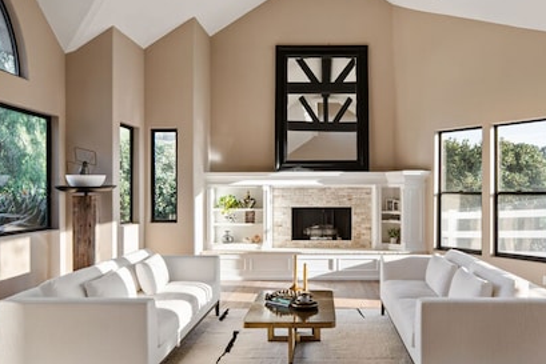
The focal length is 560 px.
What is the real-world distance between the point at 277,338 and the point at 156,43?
4644mm

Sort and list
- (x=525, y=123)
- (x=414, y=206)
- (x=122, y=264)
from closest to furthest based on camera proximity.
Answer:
(x=122, y=264), (x=525, y=123), (x=414, y=206)

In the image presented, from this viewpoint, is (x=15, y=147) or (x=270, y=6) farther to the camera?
(x=270, y=6)

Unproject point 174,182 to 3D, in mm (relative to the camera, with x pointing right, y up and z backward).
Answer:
(-1354, 6, -7958)

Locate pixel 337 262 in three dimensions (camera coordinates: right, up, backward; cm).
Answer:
(91, -112, -789)

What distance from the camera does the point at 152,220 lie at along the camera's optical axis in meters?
7.92

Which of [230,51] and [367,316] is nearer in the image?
[367,316]

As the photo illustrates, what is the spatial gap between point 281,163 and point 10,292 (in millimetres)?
4111

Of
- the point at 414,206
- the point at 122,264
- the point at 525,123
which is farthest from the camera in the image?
the point at 414,206

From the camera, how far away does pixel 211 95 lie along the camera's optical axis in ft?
28.5

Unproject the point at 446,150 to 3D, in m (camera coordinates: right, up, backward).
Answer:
(2.47, 0.45, -7.79)

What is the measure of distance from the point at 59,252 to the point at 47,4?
2.66m

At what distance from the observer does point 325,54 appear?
8.50 metres

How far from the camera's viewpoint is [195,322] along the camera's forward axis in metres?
4.89

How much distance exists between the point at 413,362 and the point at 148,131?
16.9 ft

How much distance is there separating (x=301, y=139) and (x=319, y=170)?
1.83ft

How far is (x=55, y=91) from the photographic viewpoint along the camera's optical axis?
644 cm

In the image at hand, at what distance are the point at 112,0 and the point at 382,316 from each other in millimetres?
4369

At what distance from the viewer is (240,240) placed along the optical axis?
28.1ft

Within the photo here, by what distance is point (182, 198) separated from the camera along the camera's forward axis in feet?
25.8

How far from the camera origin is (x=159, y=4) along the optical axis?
690cm

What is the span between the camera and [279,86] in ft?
28.1

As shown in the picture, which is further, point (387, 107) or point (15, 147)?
point (387, 107)
